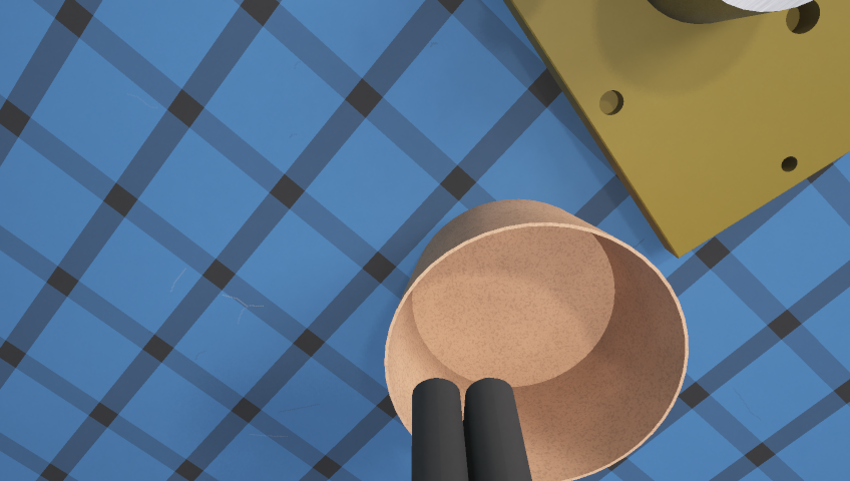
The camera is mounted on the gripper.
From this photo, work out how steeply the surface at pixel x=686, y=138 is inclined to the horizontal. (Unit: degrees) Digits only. 0
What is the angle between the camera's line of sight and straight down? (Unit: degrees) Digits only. 18
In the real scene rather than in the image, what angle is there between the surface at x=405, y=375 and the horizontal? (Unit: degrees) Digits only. 84
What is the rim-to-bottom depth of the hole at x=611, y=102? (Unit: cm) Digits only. 0.6
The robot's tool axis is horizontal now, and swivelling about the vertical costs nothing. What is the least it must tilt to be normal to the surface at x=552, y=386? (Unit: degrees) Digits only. 7
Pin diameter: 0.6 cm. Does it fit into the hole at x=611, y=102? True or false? true
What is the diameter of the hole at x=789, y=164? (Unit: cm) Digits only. 0.6
